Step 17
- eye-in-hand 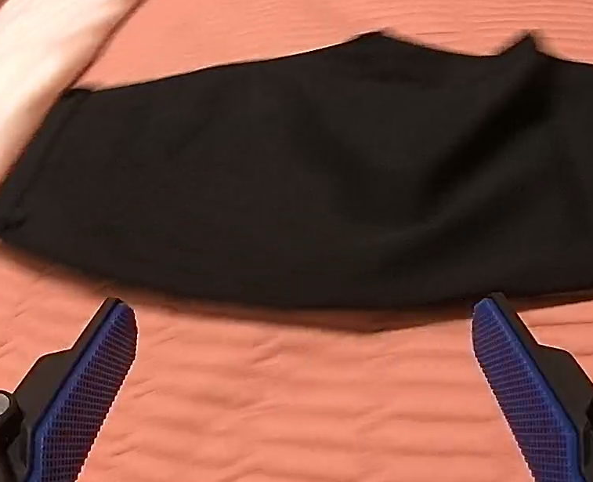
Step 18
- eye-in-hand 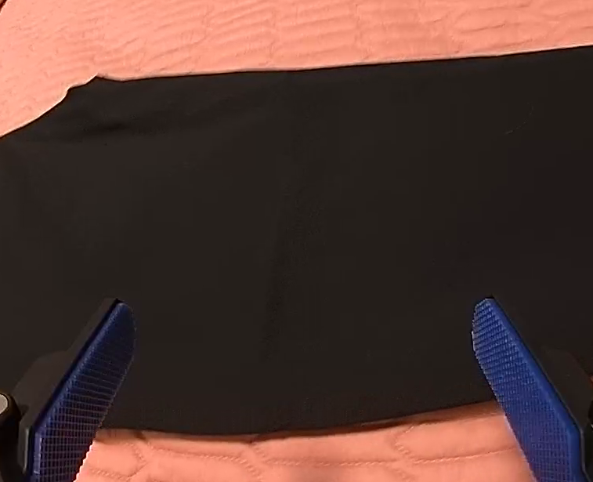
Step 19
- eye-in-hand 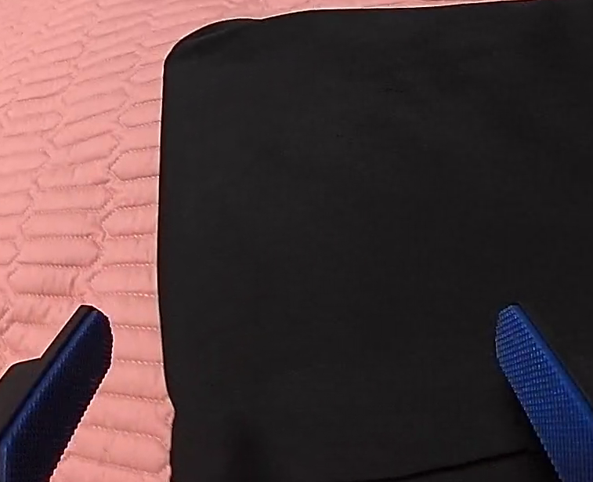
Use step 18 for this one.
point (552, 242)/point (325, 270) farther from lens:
Point (325, 270).
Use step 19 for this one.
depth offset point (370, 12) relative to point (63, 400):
15.2 cm.
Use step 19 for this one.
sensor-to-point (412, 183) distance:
19.8 cm.
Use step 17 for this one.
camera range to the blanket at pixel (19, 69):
45.3 cm.
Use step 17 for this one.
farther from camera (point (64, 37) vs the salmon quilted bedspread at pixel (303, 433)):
Point (64, 37).
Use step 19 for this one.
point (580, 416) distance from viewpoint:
6.9 cm.
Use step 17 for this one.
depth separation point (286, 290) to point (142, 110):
13.6 cm.
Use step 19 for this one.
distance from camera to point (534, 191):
18.0 cm.
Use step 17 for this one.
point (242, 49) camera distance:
44.4 cm.
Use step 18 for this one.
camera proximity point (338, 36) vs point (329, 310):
Point (329, 310).
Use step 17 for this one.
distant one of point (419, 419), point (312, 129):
Point (312, 129).
